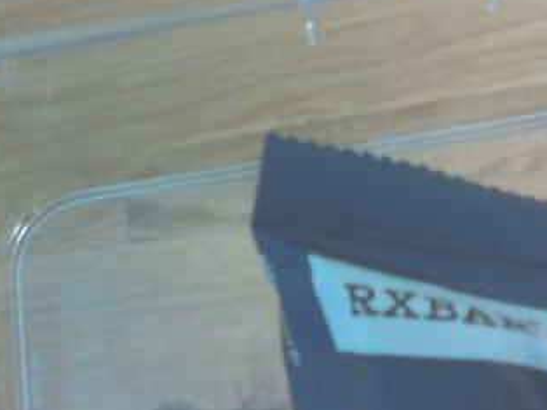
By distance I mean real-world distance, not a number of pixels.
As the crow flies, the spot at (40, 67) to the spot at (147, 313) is 3 inches.
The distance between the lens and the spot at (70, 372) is 11 inches.
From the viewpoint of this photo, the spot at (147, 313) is 11 inches away.
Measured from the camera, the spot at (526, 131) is 11 inches away.
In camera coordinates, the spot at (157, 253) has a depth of 12 inches.
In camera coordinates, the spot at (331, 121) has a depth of 12 inches.
